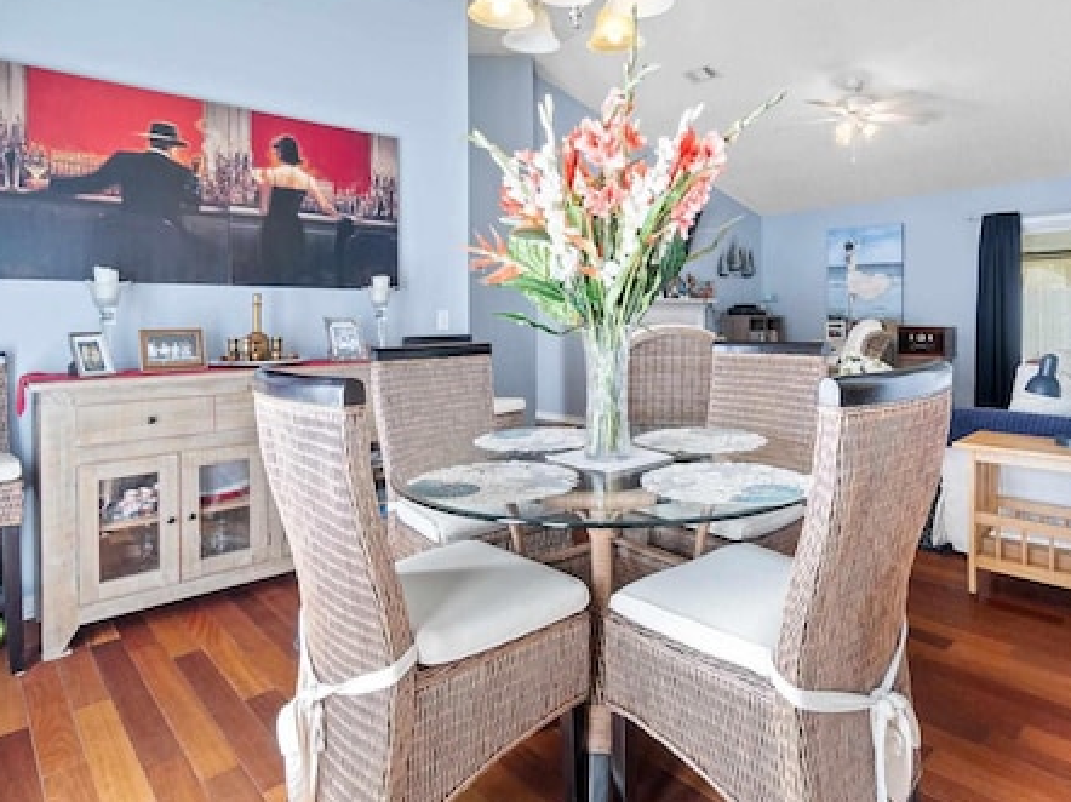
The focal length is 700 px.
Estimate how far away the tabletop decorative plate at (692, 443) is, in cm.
196.7
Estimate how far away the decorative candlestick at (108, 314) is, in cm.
259.6
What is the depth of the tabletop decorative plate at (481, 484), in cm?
154.3
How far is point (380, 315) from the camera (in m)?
3.38
